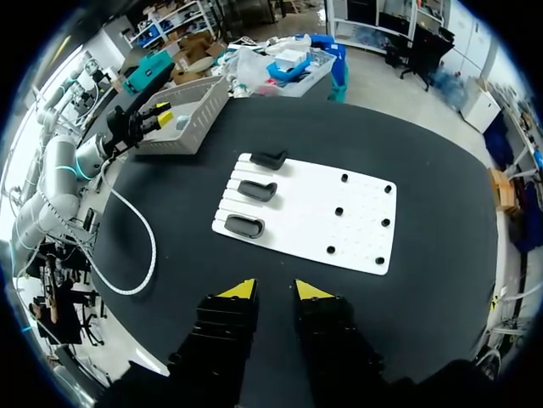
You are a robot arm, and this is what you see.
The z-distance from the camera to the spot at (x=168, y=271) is 0.298 metres.
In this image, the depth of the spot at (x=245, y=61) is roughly 0.709 metres.
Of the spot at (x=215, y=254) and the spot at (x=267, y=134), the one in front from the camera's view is the spot at (x=215, y=254).
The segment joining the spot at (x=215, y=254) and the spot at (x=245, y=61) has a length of 0.995 metres.
